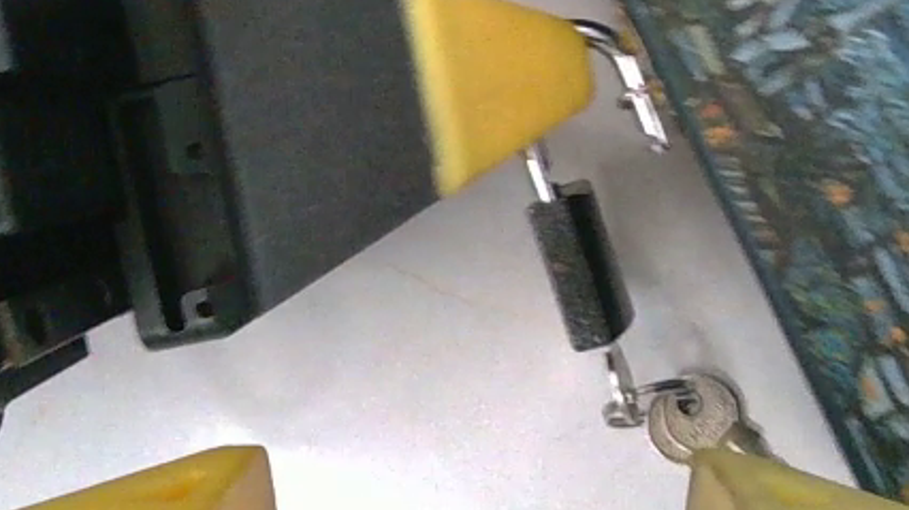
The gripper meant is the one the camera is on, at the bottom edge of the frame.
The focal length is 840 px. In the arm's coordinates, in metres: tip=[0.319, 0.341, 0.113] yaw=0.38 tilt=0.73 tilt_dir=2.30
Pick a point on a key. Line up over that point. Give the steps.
Key: pixel (696, 419)
Going straight down, the gripper lands at: (607, 430)
Gap right in the picture ≈ 0.019 m
Gap up in the picture ≈ 0.002 m
Picture right, in the arm's axes = (cos(yaw), sin(yaw)) = (cos(0.38), sin(0.38)) = (0.929, 0.371)
Picture up, in the arm's axes = (-sin(yaw), cos(yaw)) = (-0.371, 0.929)
Move = gap right · picture right + gap up · picture up = 0.019 · (0.929, 0.371) + 0.002 · (-0.371, 0.929) = (0.017, 0.009) m
Goal = tip + move = (0.319, 0.341) + (0.017, 0.009) = (0.336, 0.350) m
Length of the move = √(0.017² + 0.009²) = 0.019 m
Lined up before the move (within 0.02 m)? 0.019 < 0.02, so yes
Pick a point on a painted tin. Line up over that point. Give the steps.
Painted tin: pixel (901, 41)
Going straight down, the gripper lands at: (607, 430)
Gap right in the picture ≈ 0.051 m
Gap up in the picture ≈ 0.055 m
Picture right, in the arm's axes = (cos(yaw), sin(yaw)) = (cos(0.38), sin(0.38)) = (0.929, 0.371)
Picture up, in the arm's axes = (-sin(yaw), cos(yaw)) = (-0.371, 0.929)
Move = gap right · picture right + gap up · picture up = 0.051 · (0.929, 0.371) + 0.055 · (-0.371, 0.929) = (0.027, 0.070) m
Goal = tip + move = (0.319, 0.341) + (0.027, 0.070) = (0.346, 0.411) m
Length of the move = √(0.027² + 0.070²) = 0.075 m
Lined up before the move (within 0.02 m)? 0.075 ≥ 0.02, so no
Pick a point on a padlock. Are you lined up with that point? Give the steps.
Padlock: pixel (577, 272)
Going straight down, the gripper lands at: (607, 430)
Gap right in the picture ≈ 0.001 m
Gap up in the picture ≈ 0.031 m
Picture right, in the arm's axes = (cos(yaw), sin(yaw)) = (cos(0.38), sin(0.38)) = (0.929, 0.371)
Picture up, in the arm's axes = (-sin(yaw), cos(yaw)) = (-0.371, 0.929)
Move = gap right · picture right + gap up · picture up = 0.001 · (0.929, 0.371) + 0.031 · (-0.371, 0.929) = (-0.011, 0.029) m
Goal = tip + move = (0.319, 0.341) + (-0.011, 0.029) = (0.308, 0.370) m
Length of the move = √((-0.011)² + 0.029²) = 0.031 m
Lined up (within 0.02 m)? 0.031 ≥ 0.02, so no
